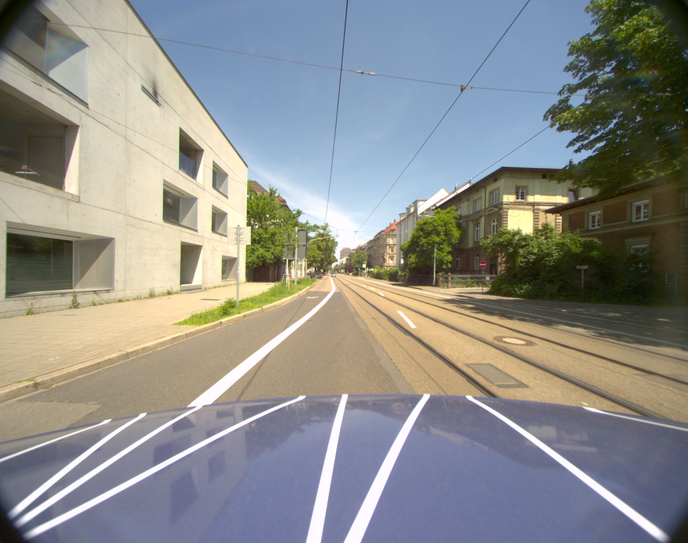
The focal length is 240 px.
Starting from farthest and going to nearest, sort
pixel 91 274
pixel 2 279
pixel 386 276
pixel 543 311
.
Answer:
1. pixel 386 276
2. pixel 543 311
3. pixel 91 274
4. pixel 2 279

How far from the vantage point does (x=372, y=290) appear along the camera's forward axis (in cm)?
2138

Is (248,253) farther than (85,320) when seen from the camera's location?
Yes

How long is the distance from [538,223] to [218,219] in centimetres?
3233

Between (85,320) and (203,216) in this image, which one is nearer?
(85,320)

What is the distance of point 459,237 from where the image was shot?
30.7 meters

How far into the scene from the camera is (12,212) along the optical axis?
265 inches

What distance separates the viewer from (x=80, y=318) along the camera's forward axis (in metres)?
7.64

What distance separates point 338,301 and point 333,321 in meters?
5.71

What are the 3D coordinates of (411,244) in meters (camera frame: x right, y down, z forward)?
(9.11, -4.19, 33.56)

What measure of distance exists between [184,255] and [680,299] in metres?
29.1

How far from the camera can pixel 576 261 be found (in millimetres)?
15099

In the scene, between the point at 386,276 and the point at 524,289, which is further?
the point at 386,276

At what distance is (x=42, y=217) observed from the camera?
24.4ft

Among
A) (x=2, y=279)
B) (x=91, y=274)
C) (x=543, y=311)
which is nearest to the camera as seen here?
(x=2, y=279)

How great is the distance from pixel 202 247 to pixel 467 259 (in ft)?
103

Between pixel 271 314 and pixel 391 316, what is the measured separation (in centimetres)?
488

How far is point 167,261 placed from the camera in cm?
1314

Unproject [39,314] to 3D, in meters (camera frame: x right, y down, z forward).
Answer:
(-9.38, 1.23, 7.40)

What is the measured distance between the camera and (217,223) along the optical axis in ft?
64.0

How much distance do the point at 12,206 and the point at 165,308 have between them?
4.96m

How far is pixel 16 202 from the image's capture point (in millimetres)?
6819

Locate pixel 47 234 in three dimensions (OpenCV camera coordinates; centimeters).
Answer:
(-942, -126, 764)
